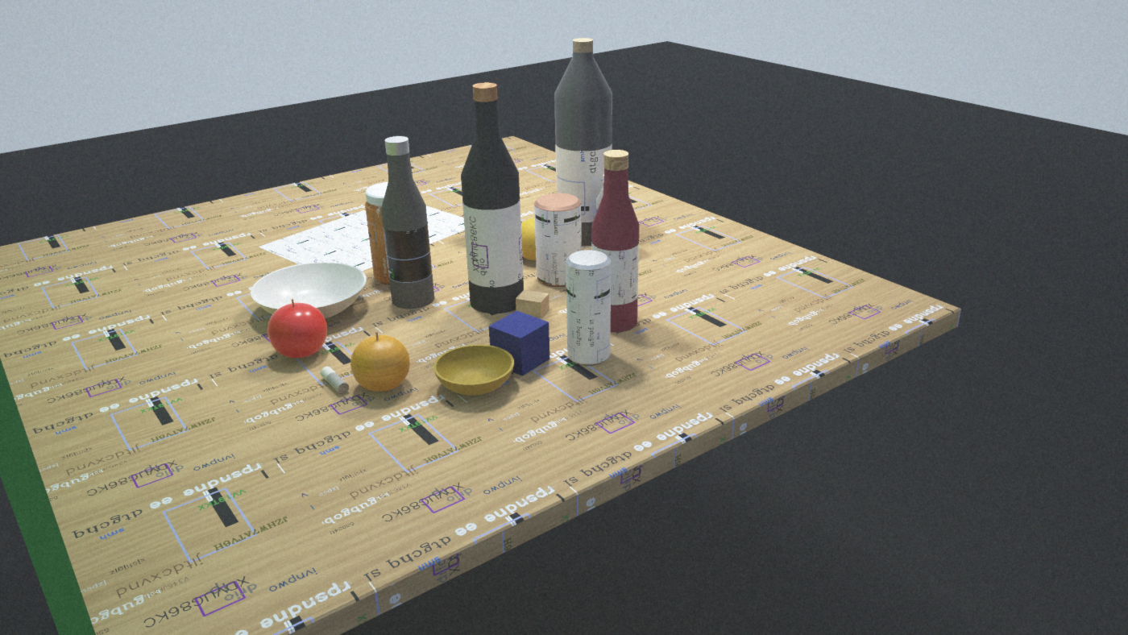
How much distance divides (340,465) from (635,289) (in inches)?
17.39

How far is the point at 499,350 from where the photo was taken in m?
1.094

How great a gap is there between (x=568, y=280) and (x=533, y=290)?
24.0 centimetres

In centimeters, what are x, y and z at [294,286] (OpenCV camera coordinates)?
(-38.4, -4.4, 129.7)

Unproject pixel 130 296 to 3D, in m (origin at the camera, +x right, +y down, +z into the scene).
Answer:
(-0.624, -0.030, 1.313)

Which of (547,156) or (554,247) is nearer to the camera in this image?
(554,247)

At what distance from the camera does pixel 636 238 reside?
1.143 m

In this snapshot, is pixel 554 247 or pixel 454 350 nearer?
pixel 454 350

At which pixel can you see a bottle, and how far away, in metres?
(491, 212), 1.176 metres

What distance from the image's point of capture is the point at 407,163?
118.9 centimetres

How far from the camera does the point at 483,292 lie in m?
1.232

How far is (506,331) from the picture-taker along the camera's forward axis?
108.6 centimetres

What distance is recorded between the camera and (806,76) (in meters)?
6.079

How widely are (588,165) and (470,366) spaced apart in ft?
1.433

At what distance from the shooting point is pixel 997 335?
2833mm

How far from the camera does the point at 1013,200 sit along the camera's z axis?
3901 millimetres

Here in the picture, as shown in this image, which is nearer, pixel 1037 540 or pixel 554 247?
pixel 554 247

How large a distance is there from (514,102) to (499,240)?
4556 mm
